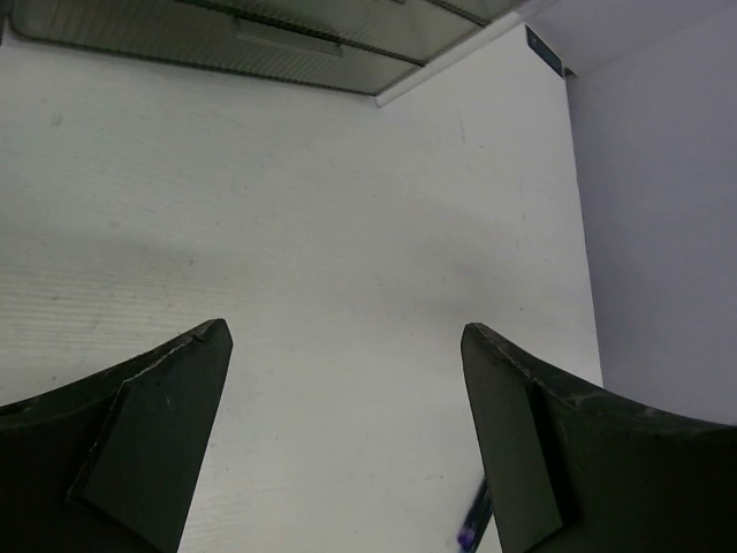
(1) Need depth of the surface at 51,528 from the camera.
Solution: approximately 2.8in
(2) Which of the surface at 325,222 and the surface at 200,216 is at the front, depth-wise?
Solution: the surface at 200,216
(3) Can you estimate how far the surface at 365,203 is from the surface at 200,216?
Solution: approximately 5.2in
